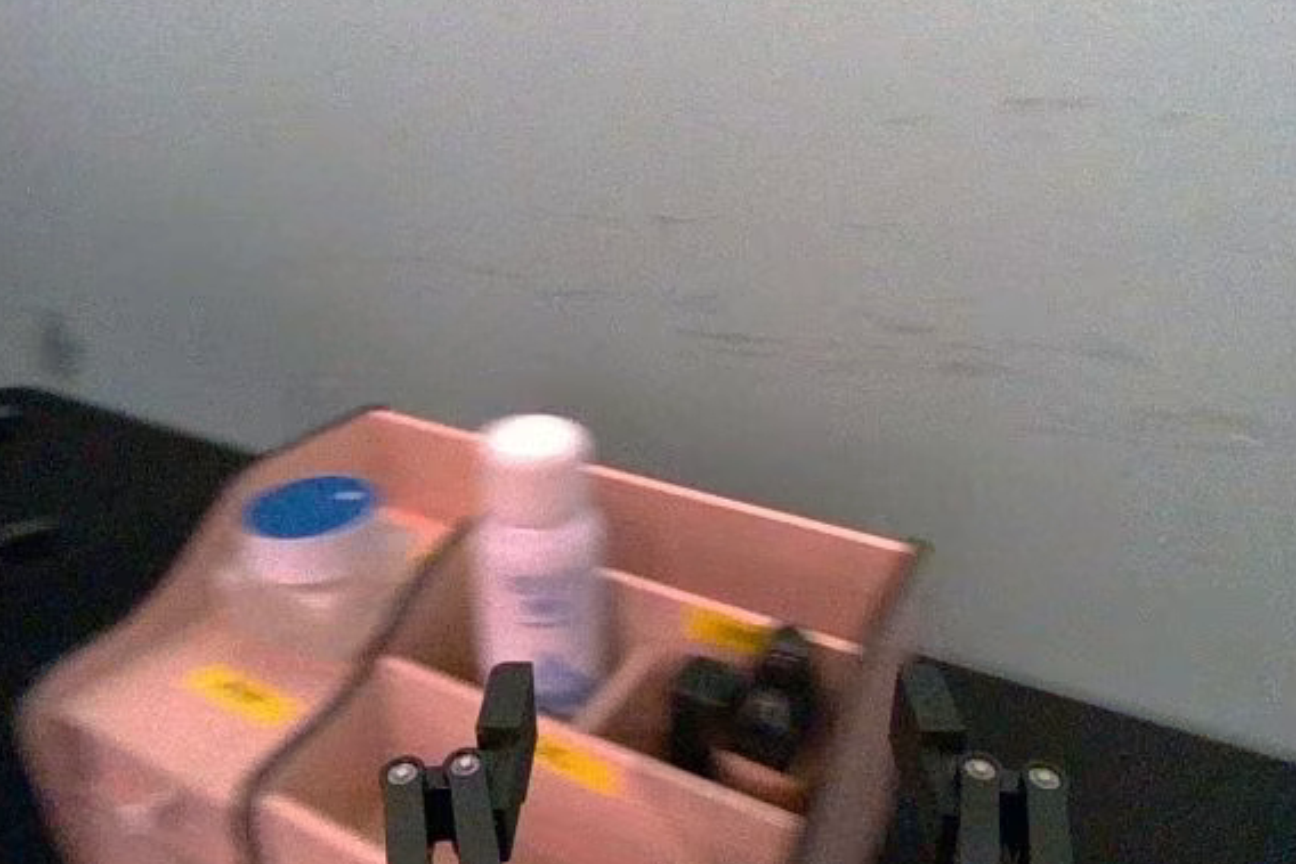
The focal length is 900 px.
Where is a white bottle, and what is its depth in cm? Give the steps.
Position in the image: (539, 600)
Edge pixels: (473, 567), (601, 563)
Size in pixels = √((601 − 473)² + (567 − 563)²) = 128 px
True size ≈ 4.3 cm
Depth = focal length × true size / size in pixels = 900 × 4.3 / 128 = 30.2 cm
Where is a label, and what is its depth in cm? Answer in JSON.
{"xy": [236, 691], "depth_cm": 33.7}
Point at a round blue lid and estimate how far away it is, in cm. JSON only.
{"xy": [331, 502], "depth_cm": 35.5}
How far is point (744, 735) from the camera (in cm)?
27.8
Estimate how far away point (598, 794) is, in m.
0.289
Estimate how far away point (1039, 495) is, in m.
0.434
